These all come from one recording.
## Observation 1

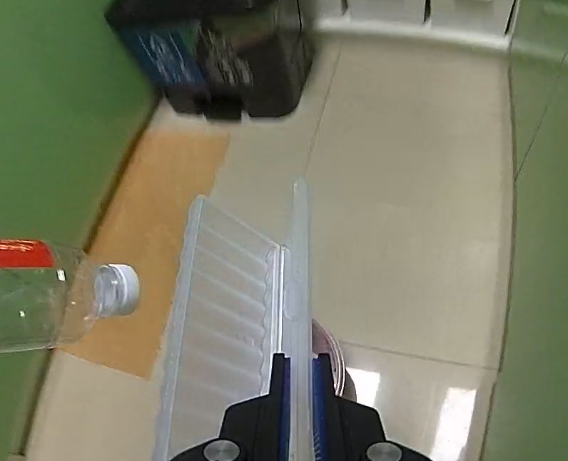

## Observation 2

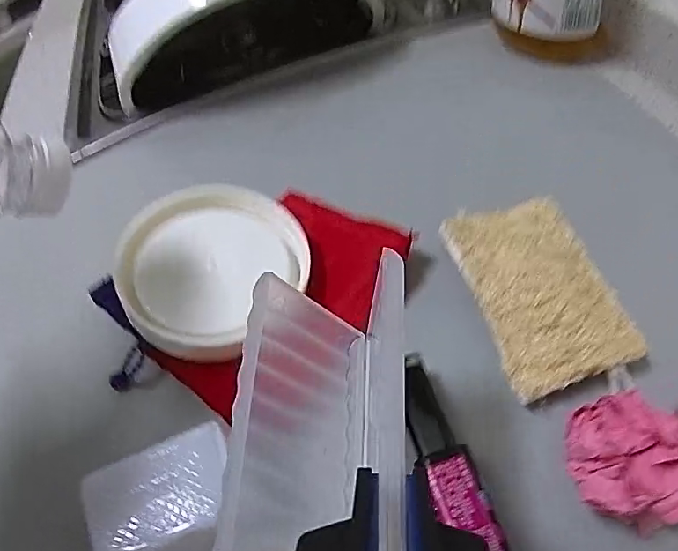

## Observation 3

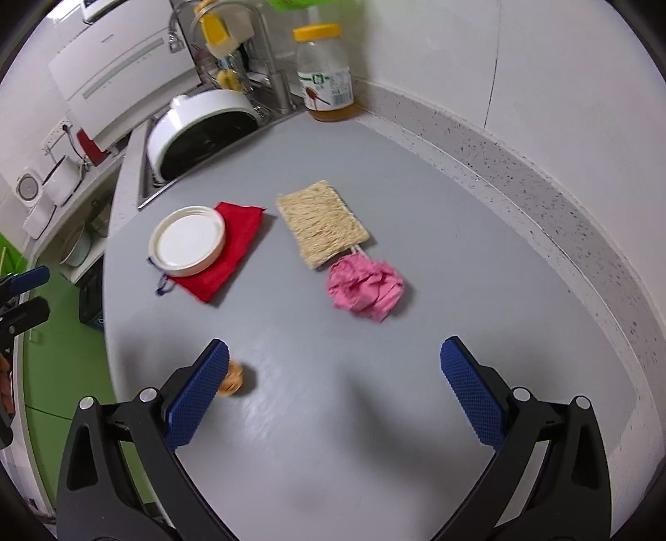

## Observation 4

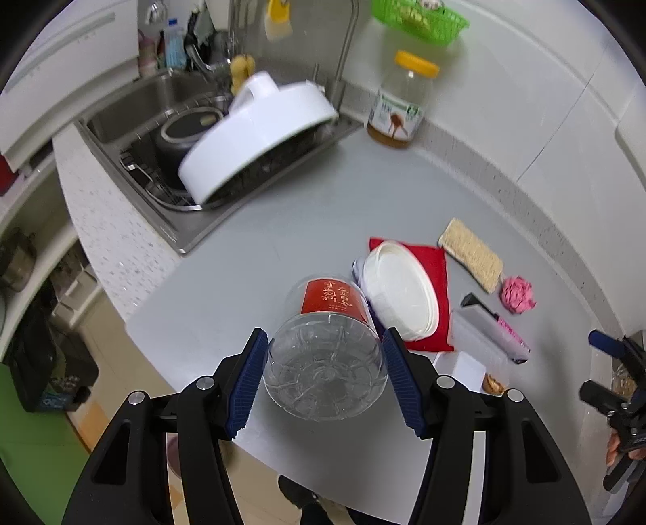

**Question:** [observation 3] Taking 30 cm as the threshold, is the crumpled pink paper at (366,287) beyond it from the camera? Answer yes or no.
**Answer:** no

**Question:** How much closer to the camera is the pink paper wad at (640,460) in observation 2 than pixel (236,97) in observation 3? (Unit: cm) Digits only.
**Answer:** 16.9

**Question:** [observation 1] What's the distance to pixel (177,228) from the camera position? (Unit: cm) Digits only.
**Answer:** 98.4

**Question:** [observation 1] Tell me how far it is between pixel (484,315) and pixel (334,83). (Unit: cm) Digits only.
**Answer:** 68.4

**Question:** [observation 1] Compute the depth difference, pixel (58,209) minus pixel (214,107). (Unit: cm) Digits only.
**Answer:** -21.3

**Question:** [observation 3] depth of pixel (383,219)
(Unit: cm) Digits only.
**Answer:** 26.6

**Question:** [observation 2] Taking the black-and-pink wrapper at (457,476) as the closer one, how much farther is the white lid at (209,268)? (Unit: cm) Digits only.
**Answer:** 7.8

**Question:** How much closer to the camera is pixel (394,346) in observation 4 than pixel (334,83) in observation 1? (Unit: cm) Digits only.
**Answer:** 99.5

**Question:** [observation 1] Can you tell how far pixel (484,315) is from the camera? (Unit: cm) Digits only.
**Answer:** 75.6

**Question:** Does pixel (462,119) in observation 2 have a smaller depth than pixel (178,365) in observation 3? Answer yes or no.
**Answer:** no

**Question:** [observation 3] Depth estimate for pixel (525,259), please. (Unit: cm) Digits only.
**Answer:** 21.8

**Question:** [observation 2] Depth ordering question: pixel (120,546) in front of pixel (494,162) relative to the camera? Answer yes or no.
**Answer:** yes

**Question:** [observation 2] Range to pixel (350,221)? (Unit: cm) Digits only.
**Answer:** 28.9

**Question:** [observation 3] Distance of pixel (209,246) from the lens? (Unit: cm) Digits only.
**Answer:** 26.0

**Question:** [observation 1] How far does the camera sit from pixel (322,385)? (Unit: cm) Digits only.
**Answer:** 10.1

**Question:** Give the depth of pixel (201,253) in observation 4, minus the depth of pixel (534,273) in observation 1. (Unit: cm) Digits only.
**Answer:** -34.9

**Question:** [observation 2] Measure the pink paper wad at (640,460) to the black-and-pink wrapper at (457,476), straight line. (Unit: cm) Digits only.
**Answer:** 7.1

